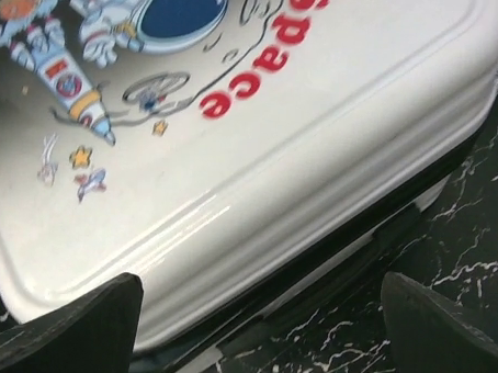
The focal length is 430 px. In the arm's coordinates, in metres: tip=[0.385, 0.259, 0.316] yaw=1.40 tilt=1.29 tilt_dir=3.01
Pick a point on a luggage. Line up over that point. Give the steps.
Luggage: pixel (238, 125)
Going straight down, the gripper lands at: (312, 370)
Gap right in the picture ≈ -0.024 m
Gap up in the picture ≈ 0.123 m
Picture right, in the arm's axes = (cos(yaw), sin(yaw)) = (cos(1.40), sin(1.40)) = (0.170, 0.985)
Picture up, in the arm's axes = (-sin(yaw), cos(yaw)) = (-0.985, 0.170)
Move = gap right · picture right + gap up · picture up = -0.024 · (0.170, 0.985) + 0.123 · (-0.985, 0.170) = (-0.125, -0.003) m
New position = tip + move = (0.385, 0.259) + (-0.125, -0.003) = (0.260, 0.256) m
Distance to move = √((-0.125)² + (-0.003)²) = 0.125 m
Lined up before moving (within 0.02 m)? 0.125 ≥ 0.02, so no
